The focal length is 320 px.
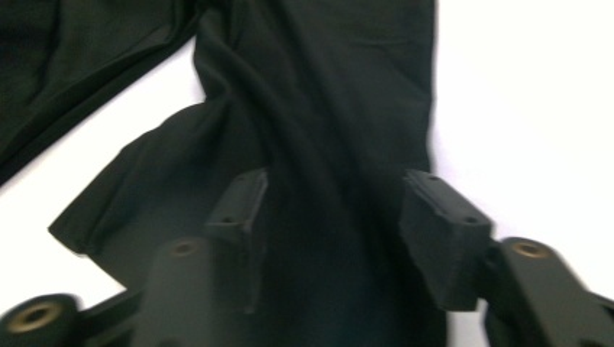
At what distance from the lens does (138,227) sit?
125 mm

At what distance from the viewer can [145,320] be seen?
0.163 feet

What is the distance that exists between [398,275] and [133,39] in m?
0.222

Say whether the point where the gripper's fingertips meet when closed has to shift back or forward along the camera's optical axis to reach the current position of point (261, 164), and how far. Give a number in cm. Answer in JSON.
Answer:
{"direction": "forward", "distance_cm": 3.8}

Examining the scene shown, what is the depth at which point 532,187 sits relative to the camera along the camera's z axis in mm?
149

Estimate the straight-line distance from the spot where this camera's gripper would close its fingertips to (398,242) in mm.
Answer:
31

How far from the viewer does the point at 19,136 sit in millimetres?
168

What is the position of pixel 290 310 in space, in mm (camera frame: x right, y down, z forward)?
(-5, 44, 102)

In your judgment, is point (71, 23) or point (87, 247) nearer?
point (87, 247)

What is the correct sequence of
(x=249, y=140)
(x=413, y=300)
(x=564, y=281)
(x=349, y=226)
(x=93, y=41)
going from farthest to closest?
(x=93, y=41) → (x=249, y=140) → (x=349, y=226) → (x=413, y=300) → (x=564, y=281)

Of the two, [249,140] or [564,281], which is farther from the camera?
[249,140]

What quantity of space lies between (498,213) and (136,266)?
15.4cm

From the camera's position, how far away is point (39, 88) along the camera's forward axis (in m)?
0.192

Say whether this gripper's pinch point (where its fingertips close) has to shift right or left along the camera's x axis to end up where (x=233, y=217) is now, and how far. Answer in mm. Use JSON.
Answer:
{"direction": "left", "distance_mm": 26}

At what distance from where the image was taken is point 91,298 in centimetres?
11.5

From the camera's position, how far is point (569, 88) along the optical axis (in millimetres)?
181

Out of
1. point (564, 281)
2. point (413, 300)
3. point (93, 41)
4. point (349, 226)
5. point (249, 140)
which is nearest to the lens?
point (564, 281)

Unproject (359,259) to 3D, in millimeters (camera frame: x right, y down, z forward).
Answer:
(19, 31, 113)

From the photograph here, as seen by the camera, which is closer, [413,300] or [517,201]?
[413,300]

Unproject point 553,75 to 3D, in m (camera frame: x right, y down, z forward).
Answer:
(0.148, -0.058, 0.186)

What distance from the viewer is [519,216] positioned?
0.141 meters

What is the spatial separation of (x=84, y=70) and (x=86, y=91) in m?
0.022

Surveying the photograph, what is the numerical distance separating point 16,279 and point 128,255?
0.207 feet

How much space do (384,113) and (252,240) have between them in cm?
11.9

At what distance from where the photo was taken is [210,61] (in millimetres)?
189

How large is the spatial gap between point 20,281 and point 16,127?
88mm

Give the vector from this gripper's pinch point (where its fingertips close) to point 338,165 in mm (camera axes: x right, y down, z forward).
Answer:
(6, -10, 35)
